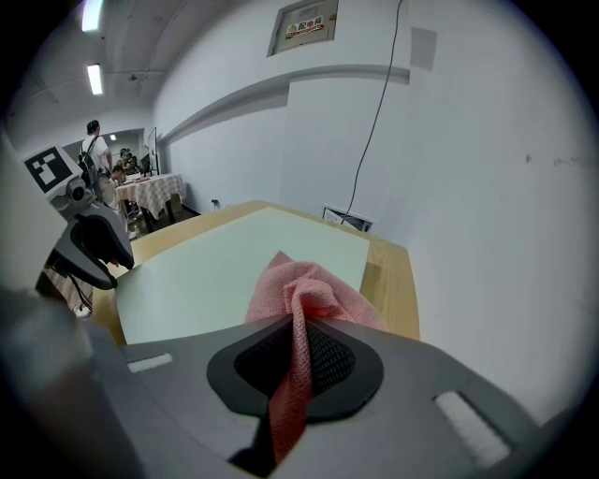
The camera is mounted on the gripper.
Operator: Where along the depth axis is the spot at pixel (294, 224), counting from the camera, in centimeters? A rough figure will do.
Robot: 27 cm
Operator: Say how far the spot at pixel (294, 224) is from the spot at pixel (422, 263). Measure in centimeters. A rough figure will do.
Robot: 28 cm
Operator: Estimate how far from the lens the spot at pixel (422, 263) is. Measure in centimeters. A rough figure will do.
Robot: 24 cm
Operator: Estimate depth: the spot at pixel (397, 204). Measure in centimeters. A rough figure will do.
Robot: 59 cm
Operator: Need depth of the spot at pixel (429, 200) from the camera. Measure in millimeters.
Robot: 300 mm
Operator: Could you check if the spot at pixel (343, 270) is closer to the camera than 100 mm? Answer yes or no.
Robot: no
